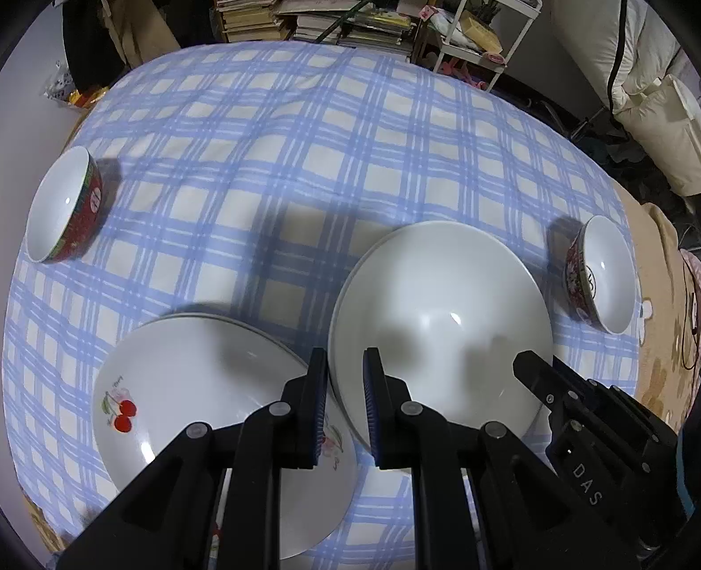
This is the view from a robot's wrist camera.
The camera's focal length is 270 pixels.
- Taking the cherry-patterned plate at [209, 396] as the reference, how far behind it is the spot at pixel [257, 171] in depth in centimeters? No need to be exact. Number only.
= 4
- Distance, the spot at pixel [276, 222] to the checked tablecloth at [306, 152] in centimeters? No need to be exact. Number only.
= 7
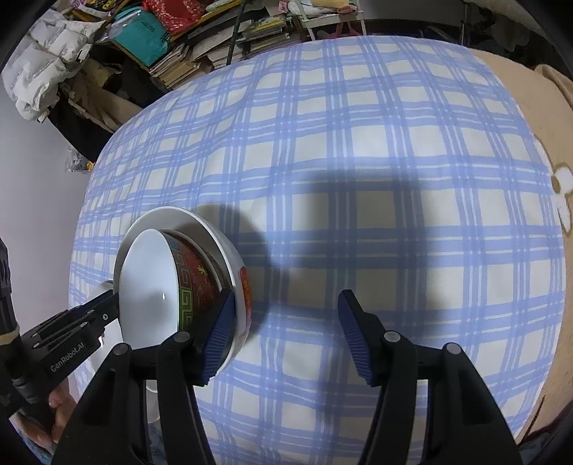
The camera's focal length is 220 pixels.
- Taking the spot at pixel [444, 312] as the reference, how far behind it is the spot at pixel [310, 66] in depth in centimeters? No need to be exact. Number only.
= 9
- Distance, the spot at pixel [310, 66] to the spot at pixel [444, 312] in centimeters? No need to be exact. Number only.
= 28
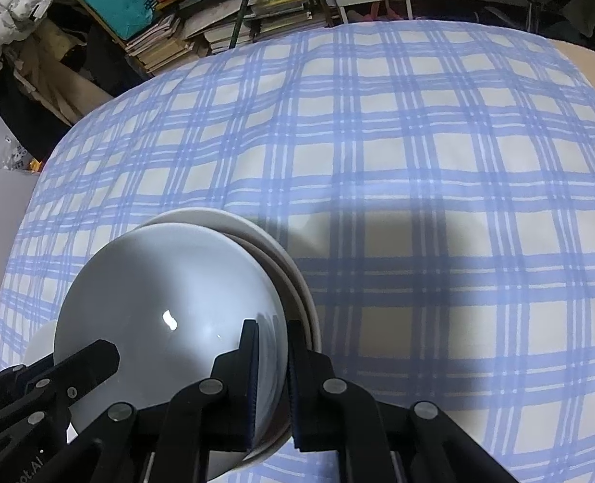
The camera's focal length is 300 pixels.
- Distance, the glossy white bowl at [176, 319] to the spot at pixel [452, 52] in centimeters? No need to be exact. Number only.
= 32
